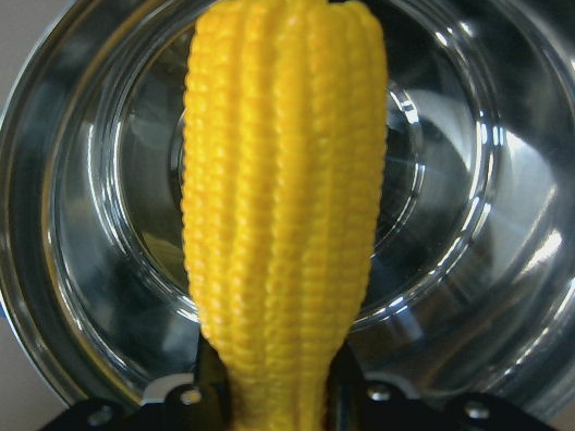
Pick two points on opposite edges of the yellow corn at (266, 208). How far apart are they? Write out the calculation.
True span ≈ 4.9 cm
Edge pixels: (181, 207), (379, 211)
Apparent span = √((379 − 181)² + (211 − 207)²) = 198 px
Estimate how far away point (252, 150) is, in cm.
11.1
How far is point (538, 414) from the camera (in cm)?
20.2
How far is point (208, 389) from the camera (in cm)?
11.7
